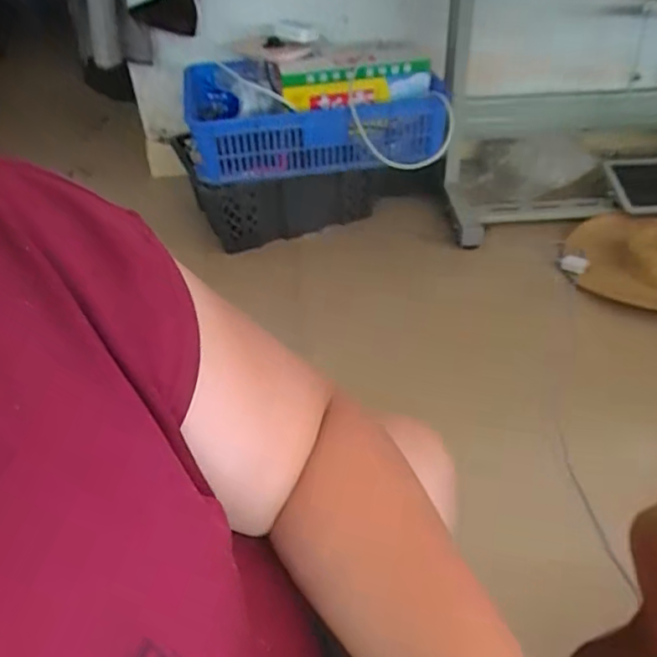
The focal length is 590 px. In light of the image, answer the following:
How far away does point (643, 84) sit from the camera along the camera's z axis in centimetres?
163.6

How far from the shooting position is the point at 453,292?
59.25 inches

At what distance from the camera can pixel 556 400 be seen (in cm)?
142.6

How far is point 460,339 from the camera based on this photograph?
5.139 ft

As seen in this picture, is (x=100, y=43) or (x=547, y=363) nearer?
(x=100, y=43)

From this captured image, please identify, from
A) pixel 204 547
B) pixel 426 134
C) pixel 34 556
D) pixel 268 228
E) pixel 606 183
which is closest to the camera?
pixel 34 556

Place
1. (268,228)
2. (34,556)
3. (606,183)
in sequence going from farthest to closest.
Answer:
(606,183) > (268,228) > (34,556)

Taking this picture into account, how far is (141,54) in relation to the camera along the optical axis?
146.2 cm

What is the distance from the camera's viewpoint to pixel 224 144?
50.45 inches

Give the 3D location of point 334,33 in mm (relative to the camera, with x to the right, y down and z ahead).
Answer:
(16, -768, 1522)

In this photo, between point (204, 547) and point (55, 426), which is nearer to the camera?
point (55, 426)

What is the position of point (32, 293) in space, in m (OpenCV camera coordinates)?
(-0.102, -0.012, 0.201)

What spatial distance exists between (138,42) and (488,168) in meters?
1.021

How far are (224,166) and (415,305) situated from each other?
1.981 ft

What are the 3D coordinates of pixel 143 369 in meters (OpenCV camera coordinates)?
(-0.071, 0.016, 0.224)

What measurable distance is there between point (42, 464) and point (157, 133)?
1.572 m

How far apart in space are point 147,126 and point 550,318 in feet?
3.847

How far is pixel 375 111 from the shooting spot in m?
1.295

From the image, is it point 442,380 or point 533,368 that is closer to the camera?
point 533,368

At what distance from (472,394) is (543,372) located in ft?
0.608

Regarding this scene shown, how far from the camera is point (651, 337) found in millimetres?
1287

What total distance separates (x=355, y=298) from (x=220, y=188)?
0.498 m

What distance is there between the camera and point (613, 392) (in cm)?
135.7
